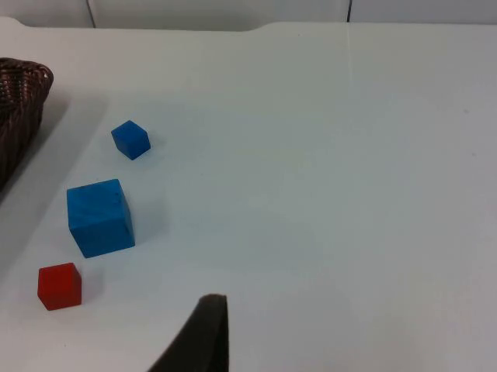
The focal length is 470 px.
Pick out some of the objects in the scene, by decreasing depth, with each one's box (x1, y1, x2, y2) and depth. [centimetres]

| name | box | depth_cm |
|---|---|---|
| blue cube | [111, 121, 151, 160] | 52.9 |
| blue cube | [67, 179, 135, 258] | 42.9 |
| red cube | [37, 263, 82, 311] | 40.9 |

